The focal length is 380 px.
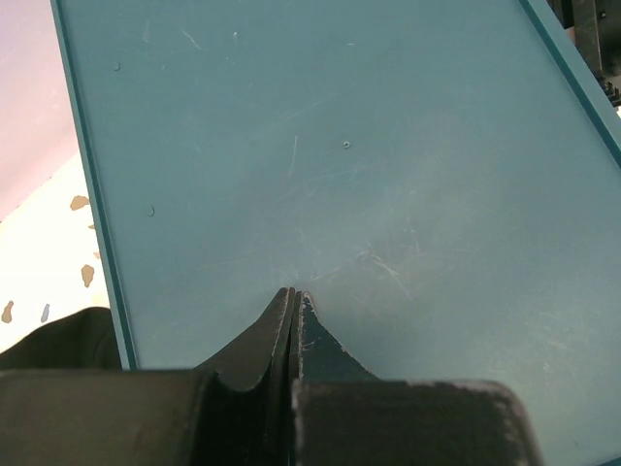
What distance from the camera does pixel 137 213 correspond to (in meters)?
0.163

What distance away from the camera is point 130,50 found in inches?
7.23

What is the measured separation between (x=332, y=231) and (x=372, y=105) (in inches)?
2.43

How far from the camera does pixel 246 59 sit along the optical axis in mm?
180

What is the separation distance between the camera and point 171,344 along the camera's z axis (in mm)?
149

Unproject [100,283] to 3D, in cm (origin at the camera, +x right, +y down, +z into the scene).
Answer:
(-18.7, 4.1, 32.4)

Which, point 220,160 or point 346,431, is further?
point 220,160

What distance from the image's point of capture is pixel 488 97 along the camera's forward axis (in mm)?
169

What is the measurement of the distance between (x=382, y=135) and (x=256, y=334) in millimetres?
109

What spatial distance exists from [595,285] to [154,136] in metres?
0.197

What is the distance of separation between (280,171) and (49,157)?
0.996ft

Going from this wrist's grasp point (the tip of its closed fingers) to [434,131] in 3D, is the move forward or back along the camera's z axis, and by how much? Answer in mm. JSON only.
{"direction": "forward", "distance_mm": 19}

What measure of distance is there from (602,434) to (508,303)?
5.5 centimetres

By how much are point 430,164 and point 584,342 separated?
0.302 ft

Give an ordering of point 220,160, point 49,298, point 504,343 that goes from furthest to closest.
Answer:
point 49,298, point 220,160, point 504,343

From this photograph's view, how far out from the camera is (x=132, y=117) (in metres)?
0.174

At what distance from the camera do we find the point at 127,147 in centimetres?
17.1

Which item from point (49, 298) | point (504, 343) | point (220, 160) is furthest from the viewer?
point (49, 298)

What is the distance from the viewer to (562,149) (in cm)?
16.2

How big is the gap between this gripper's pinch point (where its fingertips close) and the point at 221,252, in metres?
0.037

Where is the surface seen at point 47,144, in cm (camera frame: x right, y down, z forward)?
(-24.7, -8.4, 34.3)

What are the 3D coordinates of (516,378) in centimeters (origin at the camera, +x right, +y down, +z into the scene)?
(7.6, 5.4, 14.3)

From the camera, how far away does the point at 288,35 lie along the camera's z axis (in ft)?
0.597

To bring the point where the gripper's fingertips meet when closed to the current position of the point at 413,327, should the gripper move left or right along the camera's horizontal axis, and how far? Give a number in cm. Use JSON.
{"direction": "right", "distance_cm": 4.6}

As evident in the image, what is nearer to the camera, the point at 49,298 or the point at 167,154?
the point at 167,154

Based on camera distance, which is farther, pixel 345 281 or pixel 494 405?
pixel 345 281

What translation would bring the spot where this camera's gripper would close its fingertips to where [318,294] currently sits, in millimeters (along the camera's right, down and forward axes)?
(9, -1, 4)
